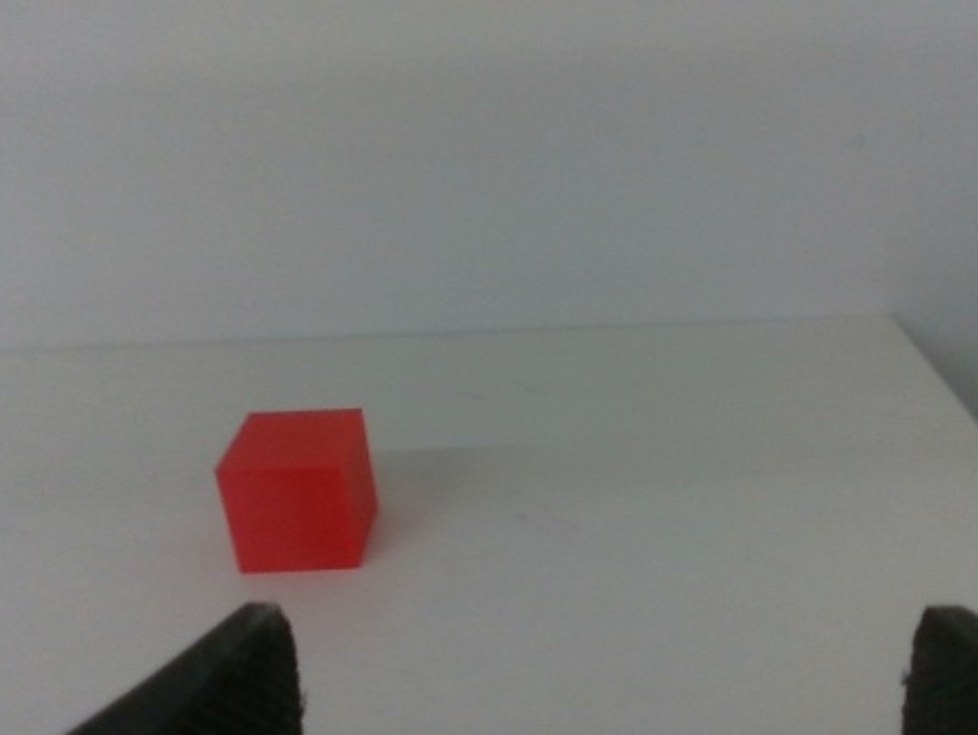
### Is the red cube at (295, 485) rightward of where the gripper currently is?
A: No
B: Yes
A: No

### How far should I advance the hand so its fingertips are level with the red cube at (295, 485)?
A: 16.1 centimeters
B: 27.3 centimeters
B: 27.3 centimeters

